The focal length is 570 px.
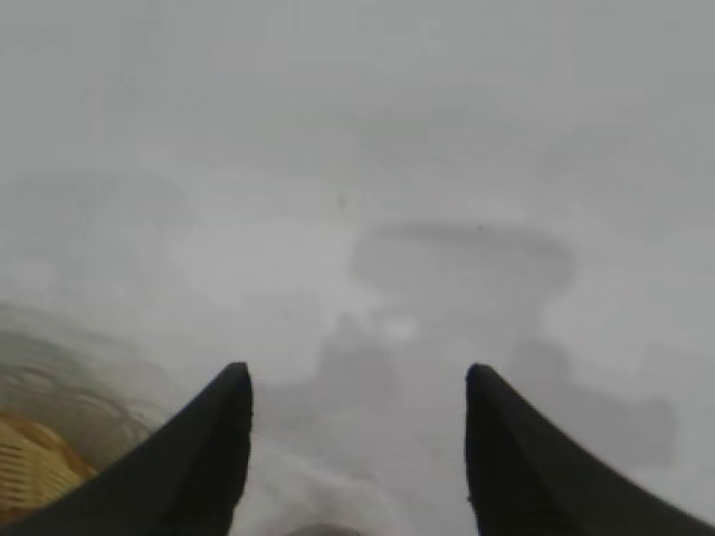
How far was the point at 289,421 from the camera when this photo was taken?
22.6 cm

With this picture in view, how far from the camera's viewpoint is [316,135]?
241 mm

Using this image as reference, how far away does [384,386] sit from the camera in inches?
8.72

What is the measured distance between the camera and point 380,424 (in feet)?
0.721

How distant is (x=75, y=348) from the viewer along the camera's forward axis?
0.247 meters

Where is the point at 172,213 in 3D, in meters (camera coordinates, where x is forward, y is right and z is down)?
(0.248, -0.081, -0.018)

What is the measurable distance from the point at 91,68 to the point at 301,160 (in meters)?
0.112

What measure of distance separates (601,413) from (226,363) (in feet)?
0.473

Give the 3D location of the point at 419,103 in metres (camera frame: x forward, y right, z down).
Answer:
(0.235, 0.024, -0.063)

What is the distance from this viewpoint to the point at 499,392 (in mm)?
107

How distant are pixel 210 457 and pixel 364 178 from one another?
15.9cm

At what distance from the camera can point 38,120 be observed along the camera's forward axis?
0.876 feet

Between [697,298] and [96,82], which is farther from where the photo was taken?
[96,82]

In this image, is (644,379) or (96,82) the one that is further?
(96,82)

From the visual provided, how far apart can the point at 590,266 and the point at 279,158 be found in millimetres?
131

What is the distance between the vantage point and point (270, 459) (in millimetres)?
226

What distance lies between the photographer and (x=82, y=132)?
0.262m

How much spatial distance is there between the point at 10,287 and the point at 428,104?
7.86 inches

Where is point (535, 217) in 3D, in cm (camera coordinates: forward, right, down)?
(22.0, 6.7, -1.5)

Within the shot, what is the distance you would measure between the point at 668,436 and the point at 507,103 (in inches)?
5.33
